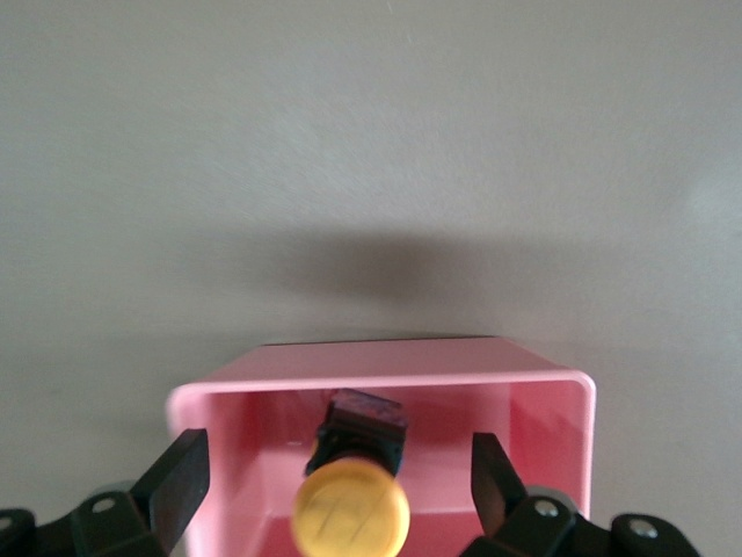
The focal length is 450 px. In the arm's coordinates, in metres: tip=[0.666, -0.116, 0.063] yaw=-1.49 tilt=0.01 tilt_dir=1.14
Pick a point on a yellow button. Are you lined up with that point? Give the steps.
Yellow button: at (351, 510)
Where the gripper would land: (344, 443)
Error right in the picture ~ 0.004 m
Error up in the picture ~ -0.012 m
Picture right, in the arm's axes = (cos(yaw), sin(yaw)) = (cos(-1.49), sin(-1.49)) = (0.081, -0.997)
Picture up, in the arm's axes = (-sin(yaw), cos(yaw)) = (0.997, 0.081)
Move = error right * picture right + error up * picture up = 0.004 * (0.081, -0.997) + (-0.012) * (0.997, 0.081) = (-0.012, -0.005) m
Goal = tip + move = (0.666, -0.116) + (-0.012, -0.005) = (0.654, -0.121) m
Length of the move = sqrt((-0.012)**2 + (-0.005)**2) = 0.013 m
Lined up (within 0.02 m)? 0.013 < 0.02, so yes
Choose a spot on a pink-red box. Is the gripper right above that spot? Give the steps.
Pink-red box: at (383, 377)
Where the gripper would land: (344, 443)
Error right in the picture ~ 0.014 m
Error up in the picture ~ 0.026 m
Picture right, in the arm's axes = (cos(yaw), sin(yaw)) = (cos(-1.49), sin(-1.49)) = (0.081, -0.997)
Picture up, in the arm's axes = (-sin(yaw), cos(yaw)) = (0.997, 0.081)
Move = error right * picture right + error up * picture up = 0.014 * (0.081, -0.997) + 0.026 * (0.997, 0.081) = (0.027, -0.012) m
Goal = tip + move = (0.666, -0.116) + (0.027, -0.012) = (0.693, -0.128) m
Length of the move = sqrt(0.027**2 + (-0.012)**2) = 0.030 m
Lined up (within 0.02 m)? 0.030 >= 0.02, so no
